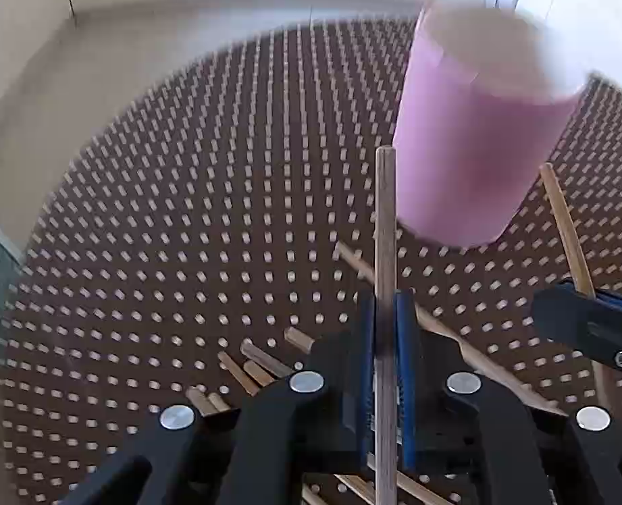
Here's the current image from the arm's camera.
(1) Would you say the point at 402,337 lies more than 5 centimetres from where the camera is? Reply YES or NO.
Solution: YES
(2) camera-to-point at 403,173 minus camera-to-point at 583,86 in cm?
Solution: Around 7.2 centimetres
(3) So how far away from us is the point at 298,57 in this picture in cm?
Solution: Around 30.2 centimetres
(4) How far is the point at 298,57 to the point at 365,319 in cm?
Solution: Around 25.3 centimetres
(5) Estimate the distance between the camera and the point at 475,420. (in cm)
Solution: Around 7.4 centimetres
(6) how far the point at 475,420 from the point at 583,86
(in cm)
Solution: Around 13.5 centimetres
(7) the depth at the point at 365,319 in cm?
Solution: Around 11.7 centimetres
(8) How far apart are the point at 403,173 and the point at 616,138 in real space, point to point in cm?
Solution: Around 21.1 centimetres
